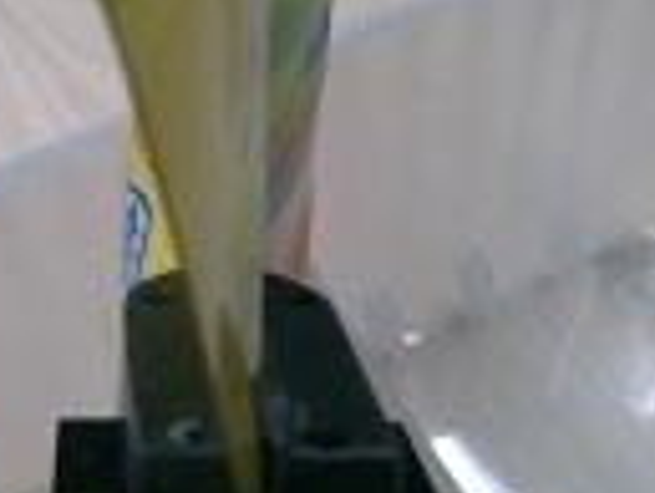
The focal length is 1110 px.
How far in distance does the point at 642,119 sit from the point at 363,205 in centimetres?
7.1

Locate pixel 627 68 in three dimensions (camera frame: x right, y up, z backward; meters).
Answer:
(0.063, 0.038, -0.257)

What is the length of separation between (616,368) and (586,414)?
0.015 m

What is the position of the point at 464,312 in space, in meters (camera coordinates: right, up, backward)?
(0.032, -0.016, -0.282)

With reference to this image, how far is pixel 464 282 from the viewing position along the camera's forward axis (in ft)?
0.915

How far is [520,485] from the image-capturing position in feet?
0.836

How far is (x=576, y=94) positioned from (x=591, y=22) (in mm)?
19

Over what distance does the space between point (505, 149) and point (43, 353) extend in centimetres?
11.0

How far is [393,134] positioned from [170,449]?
0.162 m

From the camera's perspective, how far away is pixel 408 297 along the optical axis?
27.3 centimetres

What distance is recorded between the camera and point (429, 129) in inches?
9.35

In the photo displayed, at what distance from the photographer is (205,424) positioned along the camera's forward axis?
80 millimetres

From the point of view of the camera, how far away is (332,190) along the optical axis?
9.17 inches

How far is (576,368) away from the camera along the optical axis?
27.4 centimetres

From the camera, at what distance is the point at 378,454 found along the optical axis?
7.7 centimetres

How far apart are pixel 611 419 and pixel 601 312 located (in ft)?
0.096

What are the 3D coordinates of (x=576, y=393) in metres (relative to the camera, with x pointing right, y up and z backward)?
(0.056, -0.034, -0.270)

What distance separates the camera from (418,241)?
0.858ft
